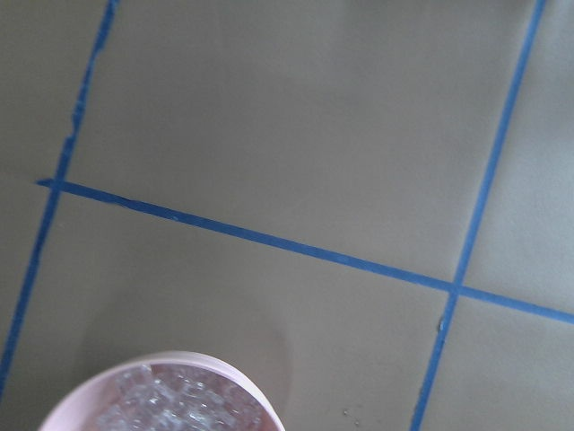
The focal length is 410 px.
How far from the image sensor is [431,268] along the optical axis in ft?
1.375

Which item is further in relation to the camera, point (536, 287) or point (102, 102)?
point (536, 287)

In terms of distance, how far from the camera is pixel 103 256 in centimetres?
39.3

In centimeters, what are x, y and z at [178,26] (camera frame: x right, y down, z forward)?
(-10.4, -17.8, 39.3)

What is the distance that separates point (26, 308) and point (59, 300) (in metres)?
0.031

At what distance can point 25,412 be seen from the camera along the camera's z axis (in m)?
0.388

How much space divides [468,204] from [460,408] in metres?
0.210

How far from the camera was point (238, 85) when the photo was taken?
39.9cm

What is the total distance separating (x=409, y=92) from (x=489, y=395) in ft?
1.052

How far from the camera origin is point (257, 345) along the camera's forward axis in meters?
0.407

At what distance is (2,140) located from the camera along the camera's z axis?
38.3cm

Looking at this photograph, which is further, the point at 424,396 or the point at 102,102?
the point at 424,396

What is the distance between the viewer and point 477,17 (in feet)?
1.363

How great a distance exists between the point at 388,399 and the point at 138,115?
0.372 metres

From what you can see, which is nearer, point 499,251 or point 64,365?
point 64,365

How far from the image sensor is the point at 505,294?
426 mm

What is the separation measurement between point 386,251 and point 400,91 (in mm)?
160

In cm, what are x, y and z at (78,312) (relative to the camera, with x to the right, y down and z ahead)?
(-19.8, 9.3, 39.1)

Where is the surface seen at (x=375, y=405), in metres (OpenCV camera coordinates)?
(0.088, 0.193, 0.418)

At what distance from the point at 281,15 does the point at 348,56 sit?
76 mm

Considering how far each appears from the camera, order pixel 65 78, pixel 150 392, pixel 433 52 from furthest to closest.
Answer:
1. pixel 433 52
2. pixel 65 78
3. pixel 150 392

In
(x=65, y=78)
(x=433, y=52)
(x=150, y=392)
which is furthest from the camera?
(x=433, y=52)

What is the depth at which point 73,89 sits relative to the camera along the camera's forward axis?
1.269 feet
